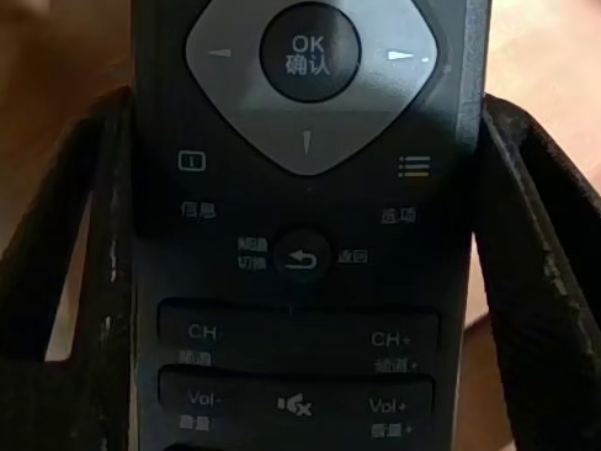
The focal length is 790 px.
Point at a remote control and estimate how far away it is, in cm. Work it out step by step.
Position in the image: (310, 54)
Edge pixels: (137, 124), (479, 127)
Size in the image = sqrt((479 - 137)**2 + (127 - 124)**2) = 342 px
Physical size ~ 3.8 cm
Distance from the camera = focal length * physical size / size in the image = 790 * 3.8 / 342 = 8.8 cm
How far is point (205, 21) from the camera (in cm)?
8.5
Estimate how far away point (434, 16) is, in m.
0.085
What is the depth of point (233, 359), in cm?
9.1
